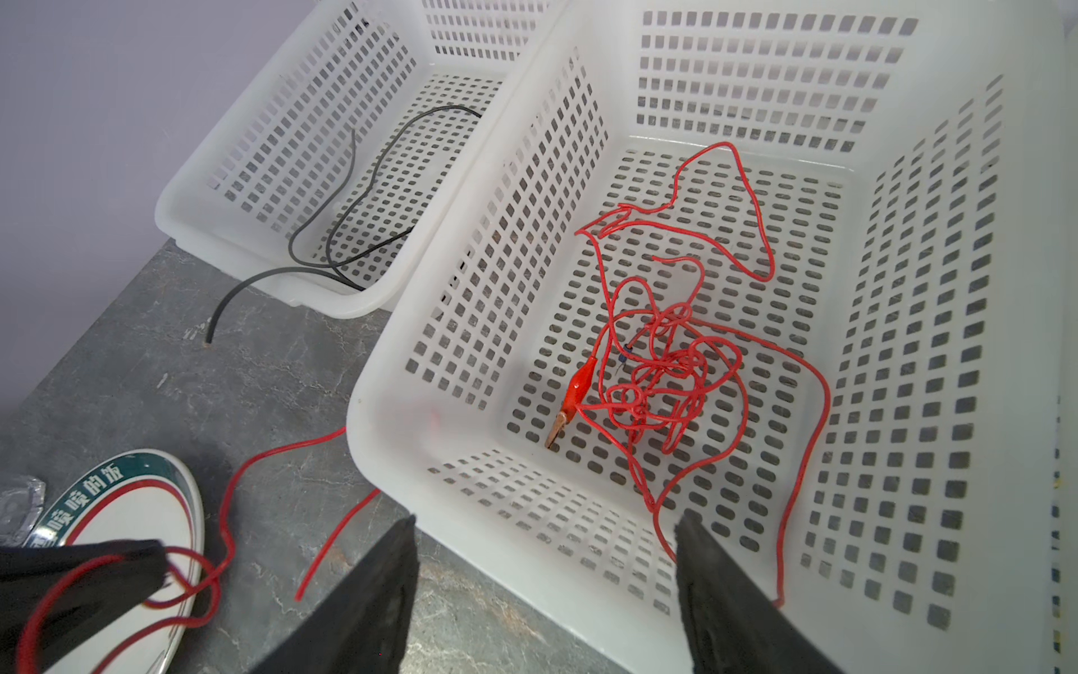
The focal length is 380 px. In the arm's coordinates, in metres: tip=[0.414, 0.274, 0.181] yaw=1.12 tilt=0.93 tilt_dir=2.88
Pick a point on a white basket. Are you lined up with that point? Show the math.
White basket: pixel (889, 115)
Spot straight below the gripper: (590, 526)
Offset right in the picture ≈ 0.207 m
Offset up in the picture ≈ 0.226 m
Picture right, in the arm's axes = (cos(yaw), sin(yaw)) = (cos(1.12), sin(1.12)) = (0.436, 0.900)
Picture up, in the arm's axes = (-sin(yaw), cos(yaw)) = (-0.900, 0.436)
Move = offset right × picture right + offset up × picture up = 0.207 × (0.436, 0.900) + 0.226 × (-0.900, 0.436) = (-0.113, 0.285) m
New position = tip + move = (0.414, 0.274) + (-0.113, 0.285) = (0.301, 0.559) m
Distance to move = √((-0.113)² + 0.285²) = 0.307 m
Lined up (within 0.02 m)? 0.307 ≥ 0.02, so no
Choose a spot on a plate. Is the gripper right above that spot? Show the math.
Plate: pixel (136, 499)
Spot straight below the gripper: (590, 526)
Offset right in the picture ≈ -0.396 m
Offset up in the picture ≈ 0.016 m
Picture right, in the arm's axes = (cos(yaw), sin(yaw)) = (cos(1.12), sin(1.12)) = (0.436, 0.900)
Picture up, in the arm's axes = (-sin(yaw), cos(yaw)) = (-0.900, 0.436)
Move = offset right × picture right + offset up × picture up = -0.396 × (0.436, 0.900) + 0.016 × (-0.900, 0.436) = (-0.187, -0.349) m
New position = tip + move = (0.414, 0.274) + (-0.187, -0.349) = (0.227, -0.075) m
Distance to move = √((-0.187)² + (-0.349)²) = 0.396 m
Lined up (within 0.02 m)? 0.396 ≥ 0.02, so no
